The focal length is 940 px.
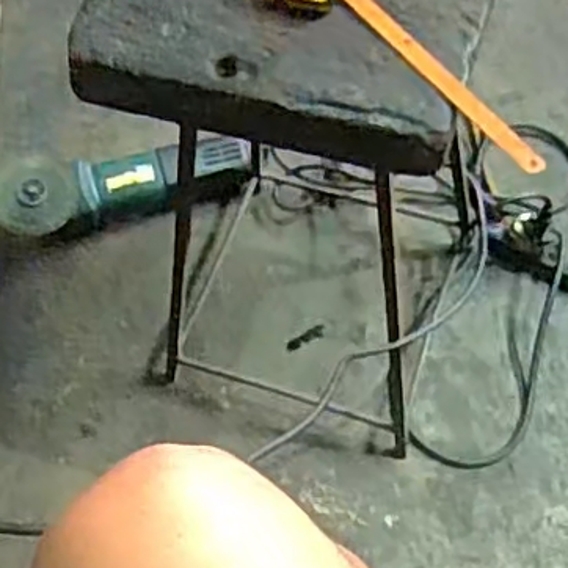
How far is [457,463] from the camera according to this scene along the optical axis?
94.0cm

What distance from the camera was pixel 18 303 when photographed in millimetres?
1055

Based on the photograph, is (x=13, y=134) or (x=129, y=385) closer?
(x=129, y=385)

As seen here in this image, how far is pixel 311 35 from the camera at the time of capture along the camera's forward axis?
0.57m

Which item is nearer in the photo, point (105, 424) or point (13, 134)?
point (105, 424)

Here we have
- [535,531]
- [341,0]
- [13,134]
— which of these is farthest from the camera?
[13,134]

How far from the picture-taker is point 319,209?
1091mm

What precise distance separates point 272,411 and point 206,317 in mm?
125

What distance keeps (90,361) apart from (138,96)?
0.48 metres

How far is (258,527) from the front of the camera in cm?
38.4

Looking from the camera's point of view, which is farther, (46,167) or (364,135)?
(46,167)

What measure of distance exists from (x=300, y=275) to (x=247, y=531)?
0.69 meters

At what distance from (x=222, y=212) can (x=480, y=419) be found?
37.3 centimetres

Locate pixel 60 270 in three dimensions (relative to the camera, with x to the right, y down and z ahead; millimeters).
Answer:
(-257, -15, 1074)

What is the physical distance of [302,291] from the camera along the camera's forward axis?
1.05m

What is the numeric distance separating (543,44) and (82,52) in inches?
30.01

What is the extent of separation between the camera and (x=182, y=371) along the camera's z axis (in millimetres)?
996

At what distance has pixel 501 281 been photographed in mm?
1024

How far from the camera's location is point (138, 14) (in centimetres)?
59.0

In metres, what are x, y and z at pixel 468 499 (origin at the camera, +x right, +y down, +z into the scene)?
(0.179, 0.211, 0.923)

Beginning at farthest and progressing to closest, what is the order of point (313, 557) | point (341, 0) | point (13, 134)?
point (13, 134)
point (341, 0)
point (313, 557)

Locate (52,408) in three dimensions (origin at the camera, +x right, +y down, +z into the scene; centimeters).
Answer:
(-24.7, 13.3, 99.1)

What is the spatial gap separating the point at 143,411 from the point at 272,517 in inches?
23.67
